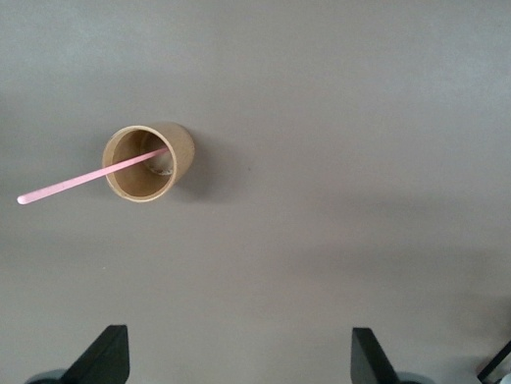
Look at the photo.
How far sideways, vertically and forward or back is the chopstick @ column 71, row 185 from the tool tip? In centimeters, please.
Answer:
left 16.7 cm, up 5.0 cm, forward 18.8 cm
